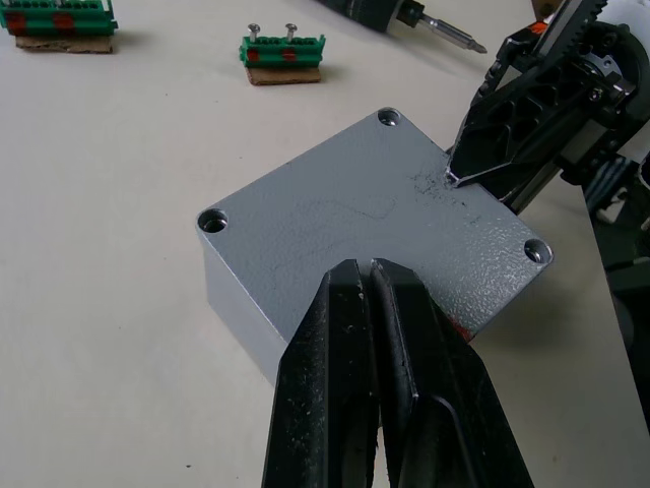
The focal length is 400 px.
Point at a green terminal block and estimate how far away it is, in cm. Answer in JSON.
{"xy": [289, 51], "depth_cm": 21.7}
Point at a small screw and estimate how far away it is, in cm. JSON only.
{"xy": [291, 27], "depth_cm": 20.9}
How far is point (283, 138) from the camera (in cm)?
20.4
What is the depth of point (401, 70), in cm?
26.2
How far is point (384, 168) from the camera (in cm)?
12.7
